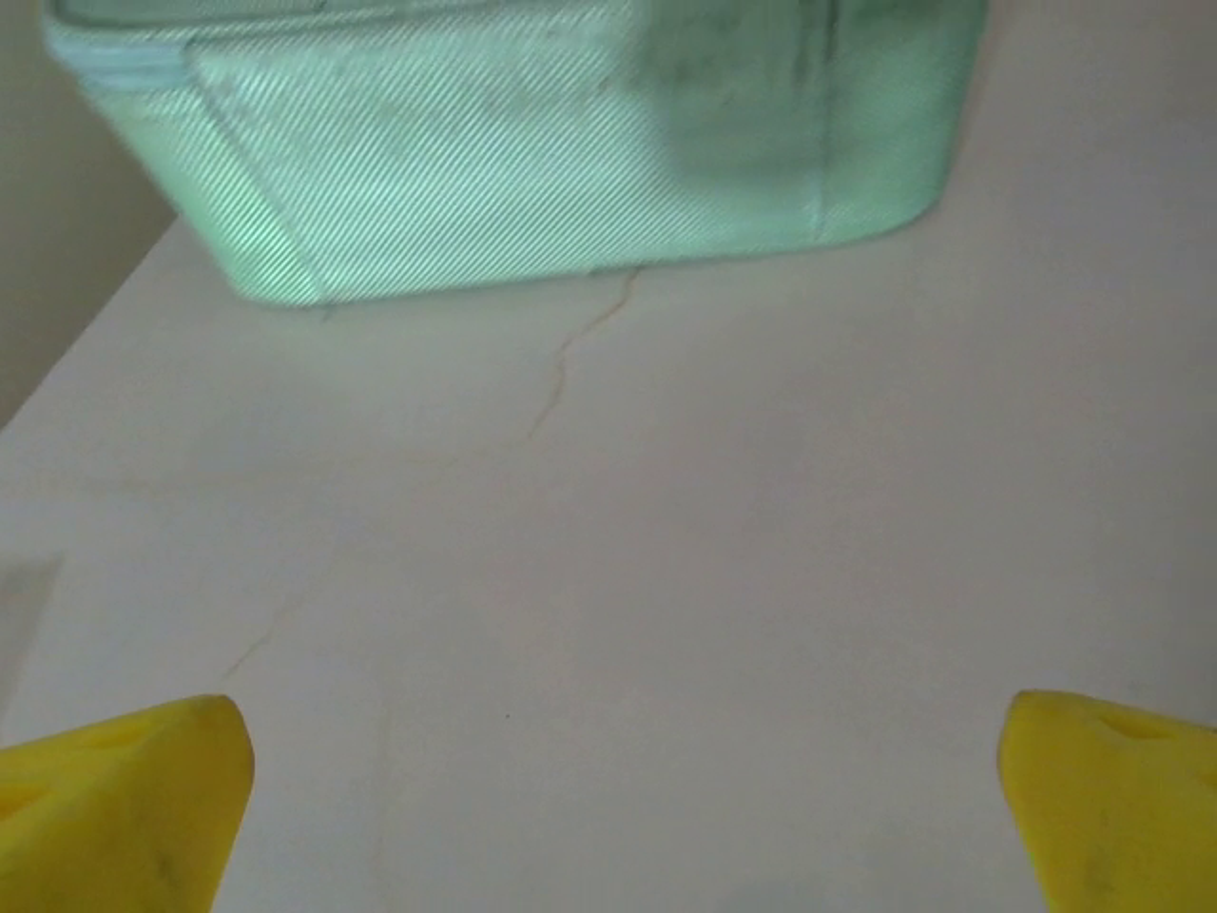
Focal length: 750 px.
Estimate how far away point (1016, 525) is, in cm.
17.2
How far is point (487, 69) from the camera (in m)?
0.184
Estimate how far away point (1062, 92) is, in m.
0.252
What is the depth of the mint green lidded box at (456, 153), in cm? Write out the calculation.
Physical size ≈ 23.1 cm
Edges: (134, 153), (951, 153)
Size in the image = 951 - 134 = 817 px
Depth = focal length × physical size / size in the image = 750 × 23.1 / 817 = 21.2 cm
